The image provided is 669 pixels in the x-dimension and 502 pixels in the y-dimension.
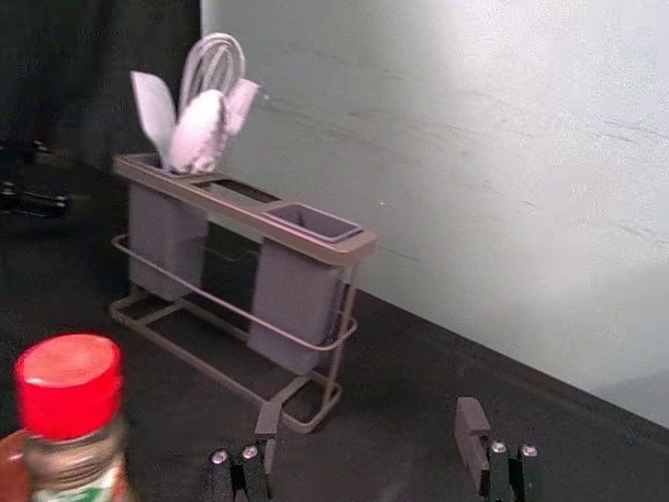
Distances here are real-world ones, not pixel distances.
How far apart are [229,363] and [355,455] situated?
14.5cm

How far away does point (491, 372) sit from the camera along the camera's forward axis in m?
0.479

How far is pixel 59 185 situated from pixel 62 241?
0.223 meters

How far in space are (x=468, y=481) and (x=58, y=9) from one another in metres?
0.978

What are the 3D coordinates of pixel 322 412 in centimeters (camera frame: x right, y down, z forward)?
(-1.0, 13.4, 35.7)

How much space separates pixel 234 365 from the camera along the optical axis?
408mm

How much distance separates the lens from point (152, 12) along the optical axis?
89.3cm

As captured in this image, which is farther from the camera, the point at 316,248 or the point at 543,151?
the point at 543,151

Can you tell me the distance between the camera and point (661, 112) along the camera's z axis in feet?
2.045

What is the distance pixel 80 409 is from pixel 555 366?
2.735 ft

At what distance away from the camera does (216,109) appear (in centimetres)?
33.1

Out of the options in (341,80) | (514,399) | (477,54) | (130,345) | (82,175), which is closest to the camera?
(130,345)

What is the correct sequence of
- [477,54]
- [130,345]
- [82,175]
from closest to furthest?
[130,345]
[477,54]
[82,175]

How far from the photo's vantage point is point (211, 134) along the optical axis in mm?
339

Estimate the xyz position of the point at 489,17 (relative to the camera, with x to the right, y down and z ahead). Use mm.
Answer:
(253, -383, 702)

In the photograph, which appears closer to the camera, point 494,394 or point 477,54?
point 494,394

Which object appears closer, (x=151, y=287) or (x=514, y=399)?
(x=151, y=287)

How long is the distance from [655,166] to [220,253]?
0.660m

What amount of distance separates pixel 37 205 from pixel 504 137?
0.678 meters

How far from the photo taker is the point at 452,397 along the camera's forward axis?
430 millimetres

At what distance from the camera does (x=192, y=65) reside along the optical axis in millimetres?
351

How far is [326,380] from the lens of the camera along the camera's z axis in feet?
1.331

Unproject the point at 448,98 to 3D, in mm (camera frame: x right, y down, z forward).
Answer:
(203, -272, 767)
